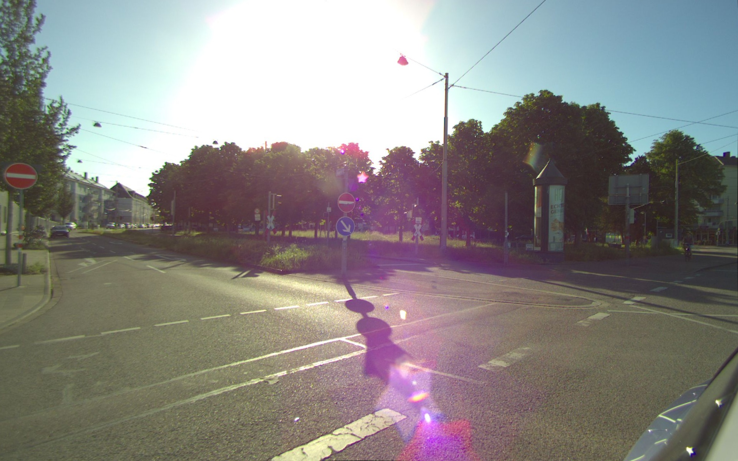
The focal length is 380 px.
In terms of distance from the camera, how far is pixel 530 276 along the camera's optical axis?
519 inches

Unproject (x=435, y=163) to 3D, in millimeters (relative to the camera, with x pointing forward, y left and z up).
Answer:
(28180, -5254, 4474)

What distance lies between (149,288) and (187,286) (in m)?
0.89

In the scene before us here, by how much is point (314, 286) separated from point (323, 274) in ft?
7.09

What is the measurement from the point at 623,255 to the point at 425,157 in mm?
14492

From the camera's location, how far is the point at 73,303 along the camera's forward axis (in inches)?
305

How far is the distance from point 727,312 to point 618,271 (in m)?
9.84

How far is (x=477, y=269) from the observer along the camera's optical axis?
1590 cm

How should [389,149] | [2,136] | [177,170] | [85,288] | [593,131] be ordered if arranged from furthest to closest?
[177,170], [389,149], [593,131], [2,136], [85,288]

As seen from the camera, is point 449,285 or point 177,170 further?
point 177,170

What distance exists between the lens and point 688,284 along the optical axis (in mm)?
11695

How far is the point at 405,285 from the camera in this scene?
1051cm

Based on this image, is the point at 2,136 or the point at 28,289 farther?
the point at 2,136

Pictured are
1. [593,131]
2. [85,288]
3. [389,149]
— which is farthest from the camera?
[389,149]

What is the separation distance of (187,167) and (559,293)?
5787 cm

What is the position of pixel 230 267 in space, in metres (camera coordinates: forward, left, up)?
(14.40, 5.03, -1.50)

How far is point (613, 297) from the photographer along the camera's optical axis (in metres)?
8.81

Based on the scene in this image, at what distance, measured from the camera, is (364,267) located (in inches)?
585

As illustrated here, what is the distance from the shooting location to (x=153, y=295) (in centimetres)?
852

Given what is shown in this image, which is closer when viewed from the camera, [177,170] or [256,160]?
[256,160]

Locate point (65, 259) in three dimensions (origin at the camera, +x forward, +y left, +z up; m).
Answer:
(17.79, 13.91, -1.49)

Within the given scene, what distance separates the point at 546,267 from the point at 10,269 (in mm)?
20194

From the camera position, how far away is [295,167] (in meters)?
37.1
